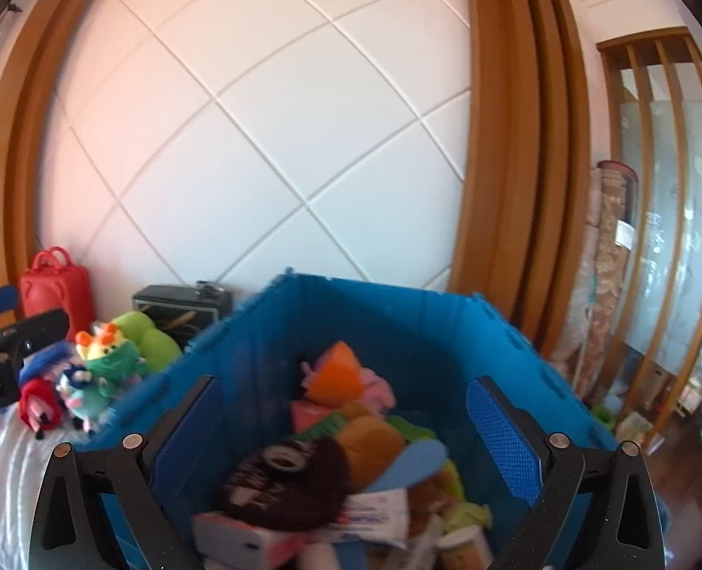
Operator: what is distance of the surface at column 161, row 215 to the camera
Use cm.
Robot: around 71.4 cm
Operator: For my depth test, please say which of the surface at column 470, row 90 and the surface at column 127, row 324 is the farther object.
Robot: the surface at column 470, row 90
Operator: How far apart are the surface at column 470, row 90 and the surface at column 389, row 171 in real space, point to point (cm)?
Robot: around 36.7 cm
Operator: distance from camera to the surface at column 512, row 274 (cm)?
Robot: around 76.8 cm
